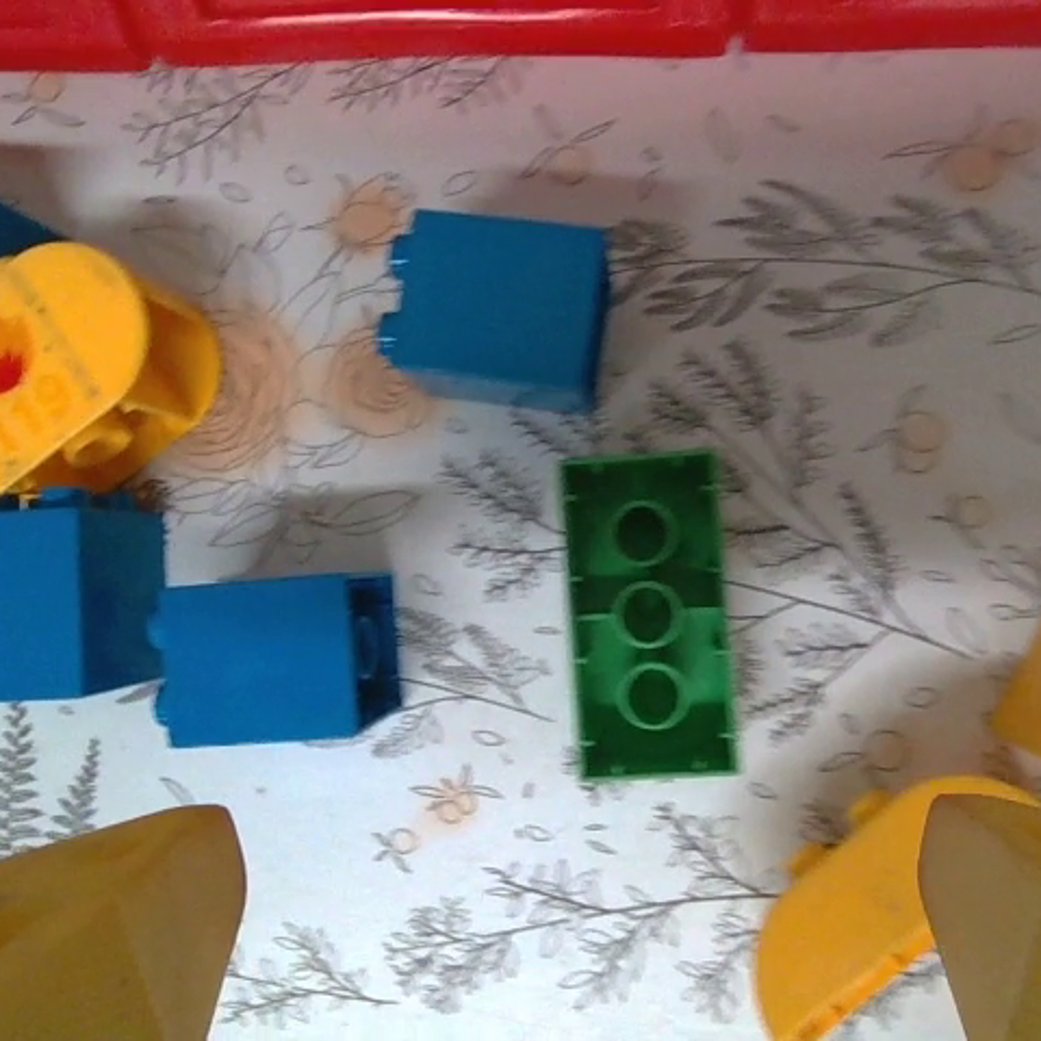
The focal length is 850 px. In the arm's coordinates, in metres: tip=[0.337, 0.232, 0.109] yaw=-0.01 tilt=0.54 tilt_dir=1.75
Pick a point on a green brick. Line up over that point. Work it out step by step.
Green brick: pixel (649, 614)
Where the gripper would land: (619, 733)
Offset right in the picture ≈ 0.007 m
Offset up in the picture ≈ 0.023 m
Picture right, in the arm's axes = (cos(yaw), sin(yaw)) = (cos(-0.01), sin(-0.01)) = (1.000, -0.010)
Picture up, in the arm's axes = (-sin(yaw), cos(yaw)) = (0.010, 1.000)
Move = offset right × picture right + offset up × picture up = 0.007 × (1.000, -0.010) + 0.023 × (0.010, 1.000) = (0.007, 0.023) m
Target = tip + move = (0.337, 0.232) + (0.007, 0.023) = (0.344, 0.255) m
Distance to move = √(0.007² + 0.023²) = 0.024 m
Lined up before the move (within 0.02 m)? 0.024 ≥ 0.02, so no
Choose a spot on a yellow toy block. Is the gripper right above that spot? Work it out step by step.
Yellow toy block: pixel (35, 380)
Where the gripper would land: (619, 733)
Offset right in the picture ≈ -0.116 m
Offset up in the picture ≈ 0.071 m
Picture right, in the arm's axes = (cos(yaw), sin(yaw)) = (cos(-0.01), sin(-0.01)) = (1.000, -0.010)
Picture up, in the arm's axes = (-sin(yaw), cos(yaw)) = (0.010, 1.000)
Move = offset right × picture right + offset up × picture up = -0.116 × (1.000, -0.010) + 0.071 × (0.010, 1.000) = (-0.115, 0.072) m
Target = tip + move = (0.337, 0.232) + (-0.115, 0.072) = (0.222, 0.304) m
Distance to move = √((-0.115)² + 0.072²) = 0.136 m
Lined up (within 0.02 m)? 0.136 ≥ 0.02, so no
